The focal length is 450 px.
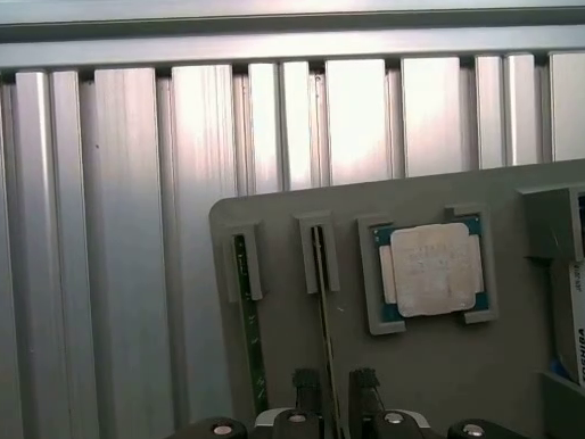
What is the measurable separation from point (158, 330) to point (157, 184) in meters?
0.076

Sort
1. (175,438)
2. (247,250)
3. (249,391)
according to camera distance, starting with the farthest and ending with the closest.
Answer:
(249,391)
(247,250)
(175,438)

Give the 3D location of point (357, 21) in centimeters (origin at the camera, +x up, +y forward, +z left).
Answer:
(10.4, 23.9, -3.5)

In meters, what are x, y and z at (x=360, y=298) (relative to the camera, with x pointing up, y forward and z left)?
(-0.040, 0.224, -0.034)

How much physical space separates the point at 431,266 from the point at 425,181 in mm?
45

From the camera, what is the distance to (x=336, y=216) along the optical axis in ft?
0.744

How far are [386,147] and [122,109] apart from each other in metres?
0.139

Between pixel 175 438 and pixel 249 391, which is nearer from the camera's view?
pixel 175 438

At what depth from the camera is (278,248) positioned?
22.7 centimetres

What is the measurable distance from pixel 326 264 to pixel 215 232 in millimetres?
61

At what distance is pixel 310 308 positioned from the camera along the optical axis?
0.225 meters

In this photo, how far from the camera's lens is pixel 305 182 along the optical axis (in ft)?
0.770

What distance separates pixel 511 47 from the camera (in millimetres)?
238

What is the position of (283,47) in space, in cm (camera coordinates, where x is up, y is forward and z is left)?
(9.0, 23.8, 0.4)

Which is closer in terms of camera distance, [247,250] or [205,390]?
[247,250]

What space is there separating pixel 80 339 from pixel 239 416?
93mm

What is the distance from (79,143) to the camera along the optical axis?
0.776ft

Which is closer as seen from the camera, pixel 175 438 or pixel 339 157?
pixel 175 438

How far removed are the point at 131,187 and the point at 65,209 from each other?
0.036m

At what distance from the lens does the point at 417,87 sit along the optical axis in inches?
9.35

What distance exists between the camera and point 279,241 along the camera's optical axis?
227mm

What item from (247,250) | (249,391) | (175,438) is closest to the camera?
(175,438)

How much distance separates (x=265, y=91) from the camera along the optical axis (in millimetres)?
238
